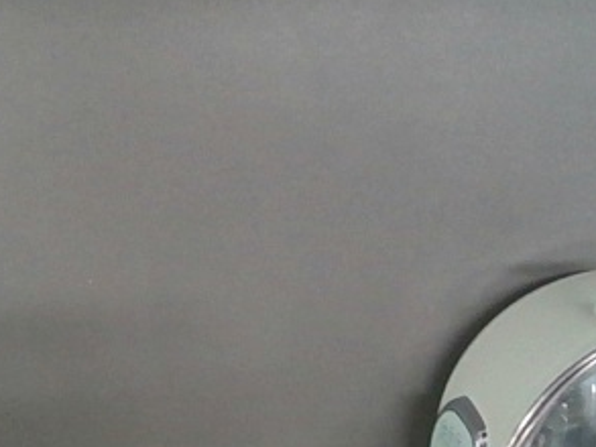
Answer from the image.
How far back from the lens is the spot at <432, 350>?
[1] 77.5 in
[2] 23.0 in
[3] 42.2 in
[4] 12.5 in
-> 2
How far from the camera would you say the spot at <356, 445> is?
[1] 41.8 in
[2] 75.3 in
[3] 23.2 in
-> 3
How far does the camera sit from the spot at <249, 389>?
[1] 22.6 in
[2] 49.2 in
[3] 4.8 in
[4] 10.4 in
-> 1
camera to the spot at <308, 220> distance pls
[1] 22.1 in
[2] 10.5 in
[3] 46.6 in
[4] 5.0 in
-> 1
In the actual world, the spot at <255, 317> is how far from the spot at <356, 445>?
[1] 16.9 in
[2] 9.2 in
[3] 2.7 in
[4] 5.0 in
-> 4
